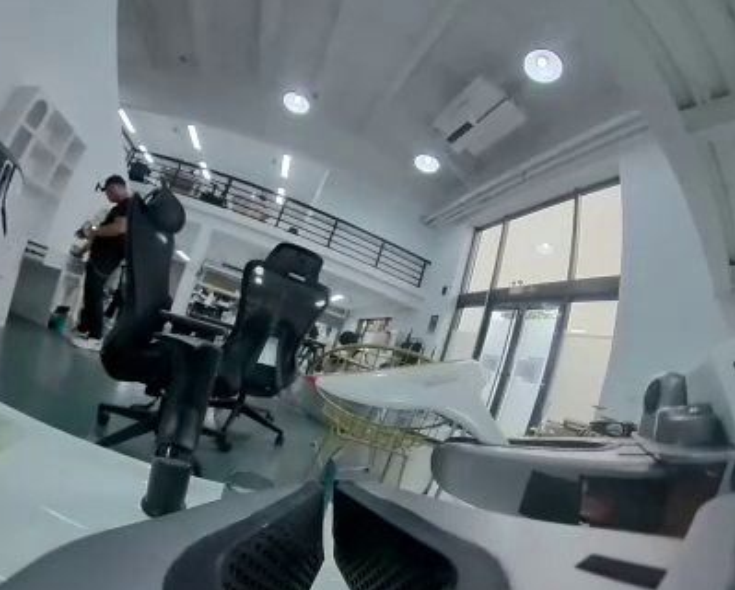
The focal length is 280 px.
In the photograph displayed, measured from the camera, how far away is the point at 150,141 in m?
5.741

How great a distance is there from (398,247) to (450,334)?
2419 mm

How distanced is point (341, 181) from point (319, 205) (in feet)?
2.668

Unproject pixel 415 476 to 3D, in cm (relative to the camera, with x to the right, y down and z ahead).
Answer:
(37.9, 127.3, 173.1)

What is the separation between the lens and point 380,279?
6465 millimetres

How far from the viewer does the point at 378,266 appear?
6.746 meters

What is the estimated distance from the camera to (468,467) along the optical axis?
0.112 m

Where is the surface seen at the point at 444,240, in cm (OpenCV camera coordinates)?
(195.5, -139.2, 714.4)

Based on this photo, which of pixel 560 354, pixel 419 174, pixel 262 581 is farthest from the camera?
pixel 419 174

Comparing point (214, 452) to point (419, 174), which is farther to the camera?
point (419, 174)

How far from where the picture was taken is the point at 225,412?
1.568 m

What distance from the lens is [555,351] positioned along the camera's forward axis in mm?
3717

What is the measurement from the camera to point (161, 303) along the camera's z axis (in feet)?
3.305

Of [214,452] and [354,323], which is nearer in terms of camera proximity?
[214,452]

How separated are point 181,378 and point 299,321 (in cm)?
132.0

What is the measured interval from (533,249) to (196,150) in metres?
7.866

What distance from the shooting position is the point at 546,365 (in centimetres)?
376.0

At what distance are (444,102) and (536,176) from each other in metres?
2.124

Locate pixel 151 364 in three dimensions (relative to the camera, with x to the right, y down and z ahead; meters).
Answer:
(-0.743, 0.218, 0.771)

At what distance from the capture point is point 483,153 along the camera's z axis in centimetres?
560.8

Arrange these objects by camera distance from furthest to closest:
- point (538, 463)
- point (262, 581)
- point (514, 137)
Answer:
point (514, 137) → point (538, 463) → point (262, 581)

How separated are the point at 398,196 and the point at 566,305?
451.6 cm

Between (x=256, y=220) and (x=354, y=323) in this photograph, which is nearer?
(x=256, y=220)
